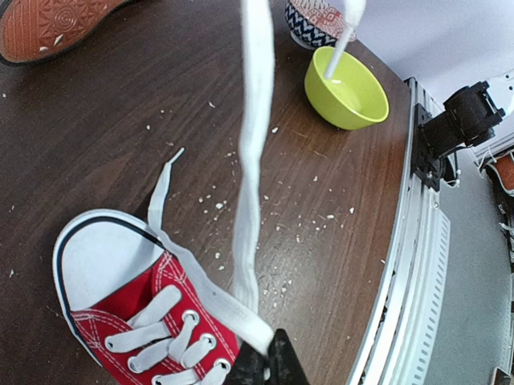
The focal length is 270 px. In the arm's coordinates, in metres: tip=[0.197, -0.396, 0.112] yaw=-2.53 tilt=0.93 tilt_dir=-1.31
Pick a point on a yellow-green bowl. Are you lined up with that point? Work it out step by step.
Yellow-green bowl: pixel (354, 98)
Going straight down, the gripper lands at: (224, 331)
Offset right in the image ≈ 0.163 m
Offset up in the image ≈ 0.269 m
Image right, in the arm's axes = (cos(yaw), sin(yaw)) = (cos(-2.53), sin(-2.53)) = (-0.819, -0.574)
Image up, in the arm's axes = (-sin(yaw), cos(yaw)) = (0.574, -0.819)
Move = offset right × image right + offset up × image up = 0.163 × (-0.819, -0.574) + 0.269 × (0.574, -0.819) = (0.021, -0.314) m
Target = tip + move = (0.197, -0.396) + (0.021, -0.314) = (0.218, -0.710) m
Length of the move = √(0.021² + (-0.314)²) = 0.315 m
Lined up (within 0.02 m)? 0.315 ≥ 0.02, so no
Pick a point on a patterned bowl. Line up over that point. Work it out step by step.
Patterned bowl: pixel (318, 32)
Going straight down, the gripper lands at: (224, 331)
Offset right in the image ≈ 0.092 m
Offset up in the image ≈ 0.330 m
Image right, in the arm's axes = (cos(yaw), sin(yaw)) = (cos(-2.53), sin(-2.53)) = (-0.819, -0.574)
Image up, in the arm's axes = (-sin(yaw), cos(yaw)) = (0.574, -0.819)
Move = offset right × image right + offset up × image up = 0.092 × (-0.819, -0.574) + 0.330 × (0.574, -0.819) = (0.114, -0.323) m
Target = tip + move = (0.197, -0.396) + (0.114, -0.323) = (0.311, -0.719) m
Length of the move = √(0.114² + (-0.323)²) = 0.343 m
Lined up to begin with (within 0.02 m)? 0.343 ≥ 0.02, so no
